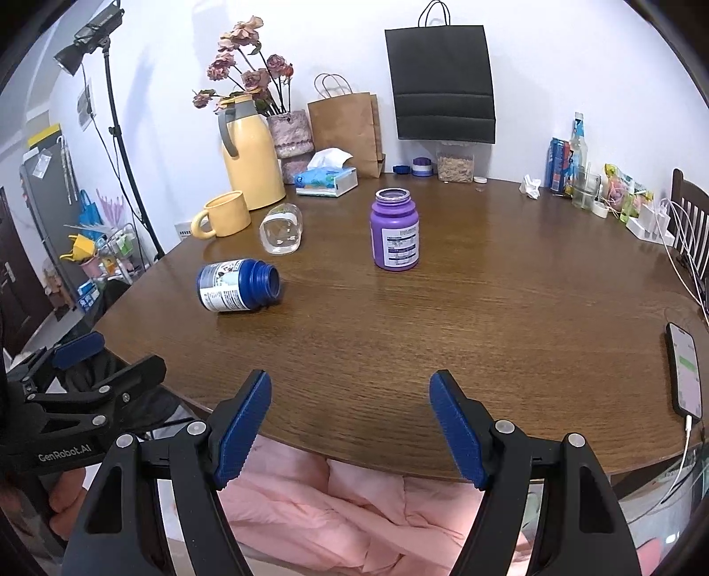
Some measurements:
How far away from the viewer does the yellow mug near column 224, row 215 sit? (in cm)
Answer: 51.4 cm
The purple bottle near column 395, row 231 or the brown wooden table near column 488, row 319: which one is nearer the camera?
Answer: The brown wooden table
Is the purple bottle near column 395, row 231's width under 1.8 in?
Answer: No
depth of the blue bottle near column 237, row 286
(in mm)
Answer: 291 mm
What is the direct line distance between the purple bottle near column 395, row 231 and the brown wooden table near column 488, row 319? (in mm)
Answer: 148 mm
